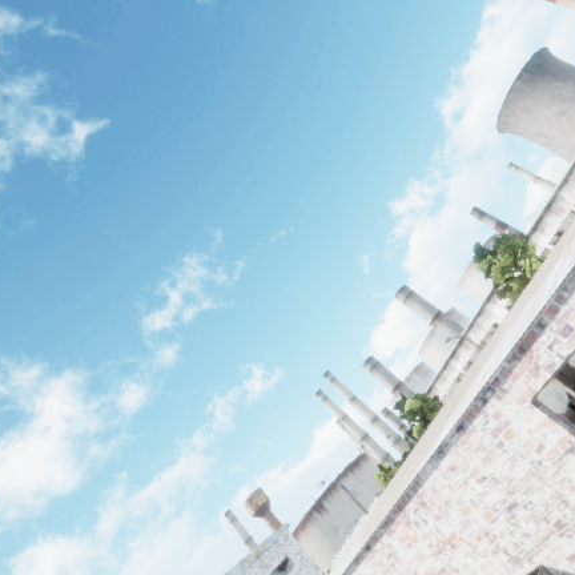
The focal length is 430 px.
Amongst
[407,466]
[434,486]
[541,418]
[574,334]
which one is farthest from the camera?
[407,466]

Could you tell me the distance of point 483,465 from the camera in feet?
28.7

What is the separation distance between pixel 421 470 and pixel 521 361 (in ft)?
12.5

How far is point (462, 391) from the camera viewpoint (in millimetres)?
11690

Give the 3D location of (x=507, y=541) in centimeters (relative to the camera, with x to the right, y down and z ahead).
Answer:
(464, 520, 898)

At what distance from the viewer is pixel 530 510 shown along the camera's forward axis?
831 centimetres

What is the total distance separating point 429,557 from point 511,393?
5707 mm

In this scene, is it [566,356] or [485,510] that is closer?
[566,356]

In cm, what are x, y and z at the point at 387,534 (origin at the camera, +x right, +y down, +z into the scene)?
(279, 648, 1185)

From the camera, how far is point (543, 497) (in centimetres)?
798

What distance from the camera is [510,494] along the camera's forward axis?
335 inches

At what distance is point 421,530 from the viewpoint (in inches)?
426

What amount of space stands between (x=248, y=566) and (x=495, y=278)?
32.0 meters

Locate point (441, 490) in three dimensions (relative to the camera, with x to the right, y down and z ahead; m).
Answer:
(3.57, 4.54, 9.87)

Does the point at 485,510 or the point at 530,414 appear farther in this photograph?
the point at 485,510

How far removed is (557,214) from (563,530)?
34.8 metres

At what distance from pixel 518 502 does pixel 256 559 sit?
3687cm

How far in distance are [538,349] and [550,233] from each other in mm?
35511

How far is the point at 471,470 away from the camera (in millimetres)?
9025

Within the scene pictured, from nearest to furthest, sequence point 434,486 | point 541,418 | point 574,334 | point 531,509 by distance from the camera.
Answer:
point 574,334 < point 541,418 < point 531,509 < point 434,486

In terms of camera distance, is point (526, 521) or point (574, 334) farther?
point (526, 521)

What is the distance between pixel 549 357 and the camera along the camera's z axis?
6950 mm

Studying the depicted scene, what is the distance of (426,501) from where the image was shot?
10.3 metres
